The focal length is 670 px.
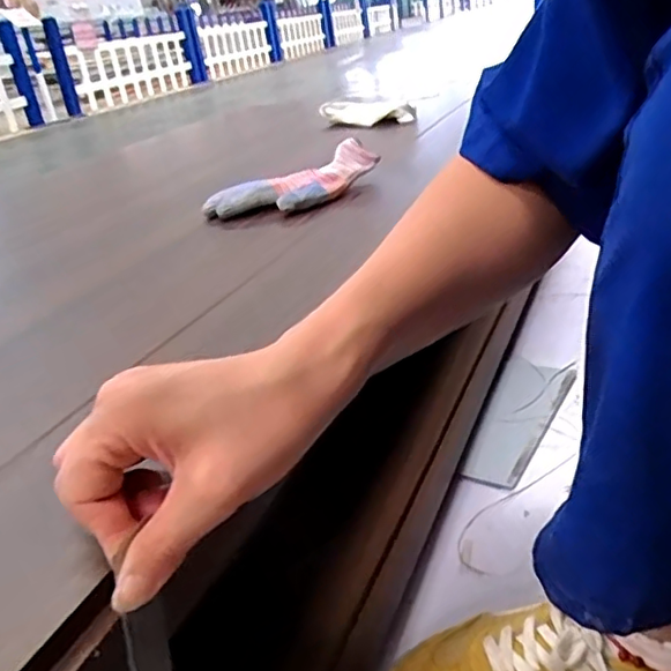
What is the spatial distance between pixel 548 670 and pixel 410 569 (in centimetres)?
14.7

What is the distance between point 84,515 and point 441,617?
35.3cm

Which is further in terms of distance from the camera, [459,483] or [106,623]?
[459,483]

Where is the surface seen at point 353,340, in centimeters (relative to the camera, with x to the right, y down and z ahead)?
(0.8, 0.2, 29.1)

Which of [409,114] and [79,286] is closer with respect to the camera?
[79,286]

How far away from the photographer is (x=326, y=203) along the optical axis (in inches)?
28.68

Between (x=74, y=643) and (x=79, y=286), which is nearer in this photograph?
(x=74, y=643)

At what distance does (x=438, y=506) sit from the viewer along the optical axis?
1.960 ft

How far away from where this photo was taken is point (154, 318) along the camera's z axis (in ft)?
1.68

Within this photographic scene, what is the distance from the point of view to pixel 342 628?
44.5 cm

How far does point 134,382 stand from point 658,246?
192mm

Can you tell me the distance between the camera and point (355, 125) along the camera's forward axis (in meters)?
1.18

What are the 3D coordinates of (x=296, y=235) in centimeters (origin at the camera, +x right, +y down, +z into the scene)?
(-3.7, -9.8, 65.6)

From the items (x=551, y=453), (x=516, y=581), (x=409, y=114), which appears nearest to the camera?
(x=516, y=581)

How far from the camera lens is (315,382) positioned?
278 millimetres

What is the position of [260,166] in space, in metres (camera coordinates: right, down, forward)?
(-0.119, -0.270, 1.083)

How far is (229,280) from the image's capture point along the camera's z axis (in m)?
0.56

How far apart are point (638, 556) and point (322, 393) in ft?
0.47

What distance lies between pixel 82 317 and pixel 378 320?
12.41 inches

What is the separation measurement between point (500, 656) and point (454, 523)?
0.19m

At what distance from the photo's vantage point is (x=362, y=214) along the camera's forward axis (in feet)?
2.34

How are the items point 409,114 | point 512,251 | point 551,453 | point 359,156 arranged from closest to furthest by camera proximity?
point 512,251, point 551,453, point 359,156, point 409,114

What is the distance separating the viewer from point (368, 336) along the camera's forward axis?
297 millimetres
